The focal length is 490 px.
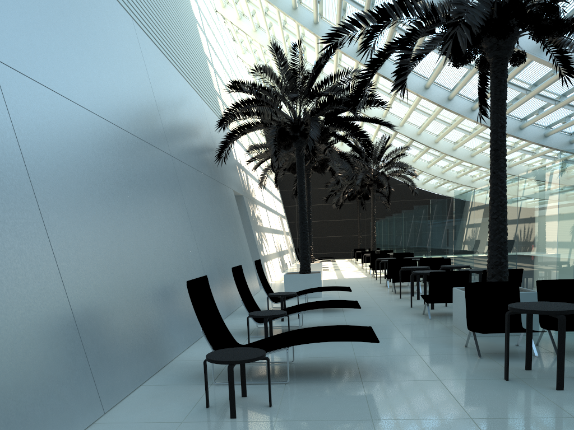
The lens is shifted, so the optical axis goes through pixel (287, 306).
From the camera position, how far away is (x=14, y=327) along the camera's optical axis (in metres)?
3.62

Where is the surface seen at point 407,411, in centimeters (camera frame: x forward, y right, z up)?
(430, 106, -93)

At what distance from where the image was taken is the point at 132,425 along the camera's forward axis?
423 cm

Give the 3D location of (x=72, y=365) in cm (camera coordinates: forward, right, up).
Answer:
(423, -186, -51)

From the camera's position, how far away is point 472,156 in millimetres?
24124

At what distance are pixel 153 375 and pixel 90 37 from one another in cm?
466

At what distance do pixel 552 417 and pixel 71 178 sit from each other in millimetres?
5071

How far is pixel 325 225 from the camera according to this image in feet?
124

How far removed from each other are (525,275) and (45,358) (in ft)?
28.3

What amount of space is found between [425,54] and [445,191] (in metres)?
29.2

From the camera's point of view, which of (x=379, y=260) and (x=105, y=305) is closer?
(x=105, y=305)

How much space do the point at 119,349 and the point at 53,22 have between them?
384cm

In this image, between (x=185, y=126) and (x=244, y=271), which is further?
(x=244, y=271)

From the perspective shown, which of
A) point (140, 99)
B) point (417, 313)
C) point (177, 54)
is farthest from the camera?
point (177, 54)

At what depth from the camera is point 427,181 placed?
34.4 metres

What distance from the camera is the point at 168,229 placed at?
7845 millimetres

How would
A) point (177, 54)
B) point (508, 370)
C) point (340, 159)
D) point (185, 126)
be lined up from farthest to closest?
point (340, 159)
point (177, 54)
point (185, 126)
point (508, 370)

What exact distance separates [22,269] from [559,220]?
6807 mm

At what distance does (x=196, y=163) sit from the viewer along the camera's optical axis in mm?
11119

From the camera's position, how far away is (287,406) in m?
4.57

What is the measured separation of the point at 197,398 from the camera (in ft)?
16.1

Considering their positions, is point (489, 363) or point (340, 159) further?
point (340, 159)

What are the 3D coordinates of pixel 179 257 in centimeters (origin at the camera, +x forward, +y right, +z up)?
(803, -177, 80)
